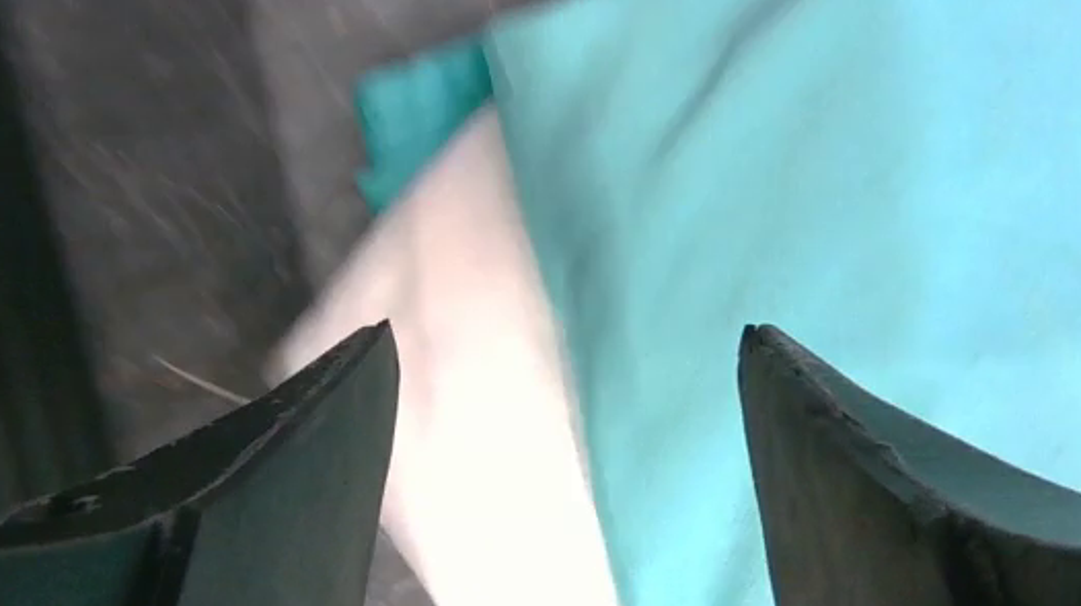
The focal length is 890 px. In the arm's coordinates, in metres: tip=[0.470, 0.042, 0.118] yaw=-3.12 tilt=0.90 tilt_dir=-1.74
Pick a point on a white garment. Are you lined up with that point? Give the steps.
White garment: at (486, 514)
Going straight down, the gripper lands at: (500, 306)
Error right in the image ~ -0.003 m
Error up in the image ~ -0.053 m
Image right, in the arm's axes = (cos(yaw), sin(yaw)) = (cos(-3.12), sin(-3.12)) = (-1.000, -0.022)
Image up, in the arm's axes = (-sin(yaw), cos(yaw)) = (0.022, -1.000)
Move = error right * image right + error up * image up = -0.003 * (-1.000, -0.022) + (-0.053) * (0.022, -1.000) = (0.002, 0.053) m
Goal = tip + move = (0.470, 0.042) + (0.002, 0.053) = (0.472, 0.095) m
Distance to move = sqrt(0.002**2 + 0.053**2) = 0.053 m
Lined up (within 0.02 m)? 0.053 >= 0.02, so no
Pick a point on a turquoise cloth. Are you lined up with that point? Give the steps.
Turquoise cloth: at (909, 134)
Going straight down, the gripper lands at: (500, 306)
Error right in the image ~ 0.102 m
Error up in the image ~ 0.042 m
Image right, in the arm's axes = (cos(yaw), sin(yaw)) = (cos(-3.12), sin(-3.12)) = (-1.000, -0.022)
Image up, in the arm's axes = (-sin(yaw), cos(yaw)) = (0.022, -1.000)
Move = error right * image right + error up * image up = 0.102 * (-1.000, -0.022) + 0.042 * (0.022, -1.000) = (-0.101, -0.044) m
Goal = tip + move = (0.470, 0.042) + (-0.101, -0.044) = (0.369, -0.002) m
Distance to move = sqrt((-0.101)**2 + (-0.044)**2) = 0.110 m
Lined up (within 0.02 m)? 0.110 >= 0.02, so no
